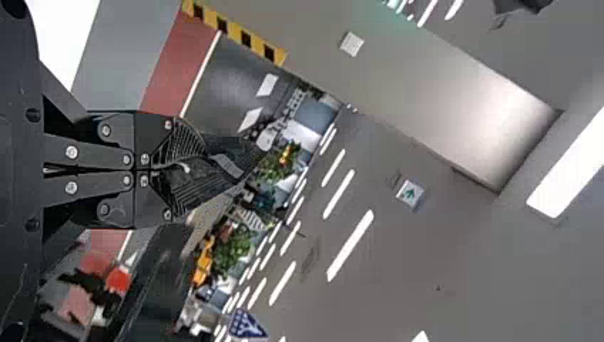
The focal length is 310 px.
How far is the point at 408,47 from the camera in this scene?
2.070 metres

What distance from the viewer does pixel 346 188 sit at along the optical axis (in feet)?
19.356

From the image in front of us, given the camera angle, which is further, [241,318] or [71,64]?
[241,318]

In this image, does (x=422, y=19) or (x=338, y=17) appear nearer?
(x=338, y=17)

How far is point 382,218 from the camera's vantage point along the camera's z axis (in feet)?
12.895

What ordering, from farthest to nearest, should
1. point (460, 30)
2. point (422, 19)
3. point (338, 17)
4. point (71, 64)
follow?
point (422, 19) → point (460, 30) → point (338, 17) → point (71, 64)

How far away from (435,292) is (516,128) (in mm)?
1364

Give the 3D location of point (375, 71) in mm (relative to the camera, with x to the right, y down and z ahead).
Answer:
(498, -669, 2108)

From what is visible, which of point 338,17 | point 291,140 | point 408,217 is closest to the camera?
point 338,17

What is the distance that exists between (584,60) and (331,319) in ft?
11.670

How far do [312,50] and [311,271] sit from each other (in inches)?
161.71

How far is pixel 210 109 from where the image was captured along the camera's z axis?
3.675 metres

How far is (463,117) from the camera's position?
2151mm

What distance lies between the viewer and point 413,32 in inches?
80.65

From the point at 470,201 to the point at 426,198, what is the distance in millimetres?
662

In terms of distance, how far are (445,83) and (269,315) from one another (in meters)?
5.427

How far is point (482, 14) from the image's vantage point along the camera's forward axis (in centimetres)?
415.8

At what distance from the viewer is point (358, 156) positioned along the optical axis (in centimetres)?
625.3

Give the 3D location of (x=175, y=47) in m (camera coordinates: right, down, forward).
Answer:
(-1.147, -1.103, 2.776)

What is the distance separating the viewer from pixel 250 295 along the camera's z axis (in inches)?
298.30

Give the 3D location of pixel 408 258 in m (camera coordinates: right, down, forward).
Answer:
(1.022, 0.866, 2.981)

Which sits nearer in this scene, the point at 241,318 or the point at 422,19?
the point at 241,318

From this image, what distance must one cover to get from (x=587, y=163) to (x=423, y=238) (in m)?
1.446
